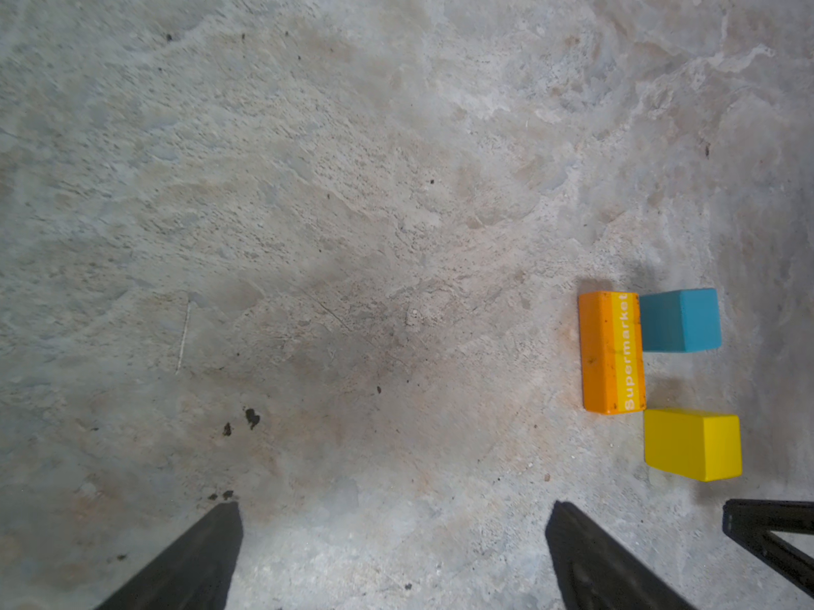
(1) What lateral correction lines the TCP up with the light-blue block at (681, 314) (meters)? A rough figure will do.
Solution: 0.15 to the right
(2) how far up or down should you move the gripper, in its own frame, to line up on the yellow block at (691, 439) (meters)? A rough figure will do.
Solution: 0.04 down
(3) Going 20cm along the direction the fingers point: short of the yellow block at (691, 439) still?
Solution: No.
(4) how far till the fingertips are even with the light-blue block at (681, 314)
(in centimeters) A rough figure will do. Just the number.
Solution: 9
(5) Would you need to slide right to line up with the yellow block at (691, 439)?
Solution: Yes.
